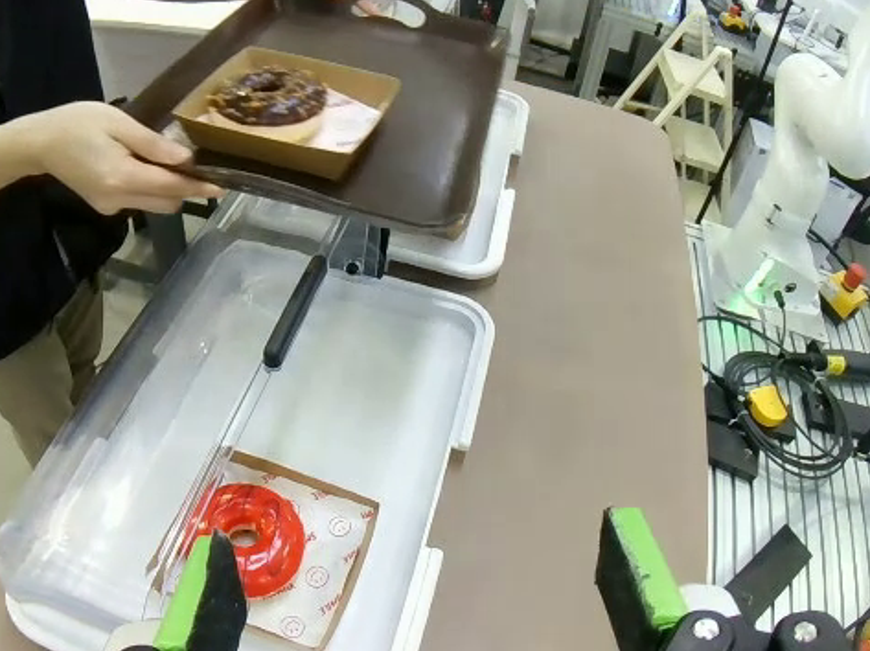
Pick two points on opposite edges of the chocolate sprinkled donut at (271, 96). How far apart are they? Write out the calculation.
Physical size ≈ 9.7 cm
Edges: (212, 96), (326, 96)
Size in the image = 326 - 212 = 114 px
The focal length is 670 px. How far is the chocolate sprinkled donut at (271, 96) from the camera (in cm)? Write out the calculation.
Distance from the camera = focal length · physical size / size in the image = 670 · 9.7 / 114 = 57.0 cm
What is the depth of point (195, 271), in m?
0.684
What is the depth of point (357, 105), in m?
0.551
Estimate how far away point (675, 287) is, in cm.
76.5
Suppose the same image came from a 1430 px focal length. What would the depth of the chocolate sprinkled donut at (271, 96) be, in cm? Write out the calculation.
Distance from the camera = focal length · physical size / size in the image = 1430 · 9.7 / 114 = 121.7 cm
